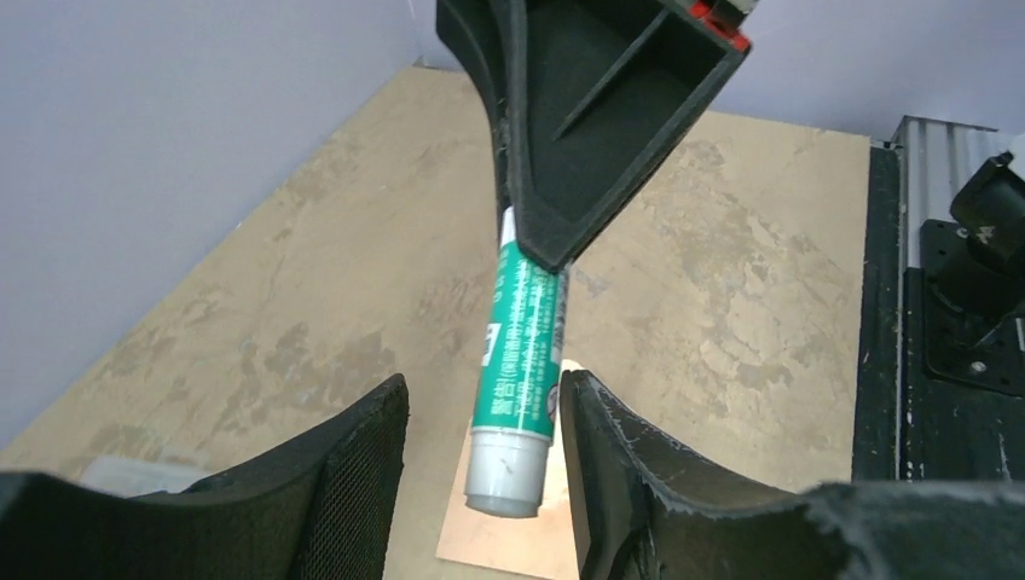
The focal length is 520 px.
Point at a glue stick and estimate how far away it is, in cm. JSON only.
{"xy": [517, 389], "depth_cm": 11.9}
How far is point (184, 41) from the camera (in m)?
0.542
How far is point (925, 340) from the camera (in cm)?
46.1
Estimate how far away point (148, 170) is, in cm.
54.4
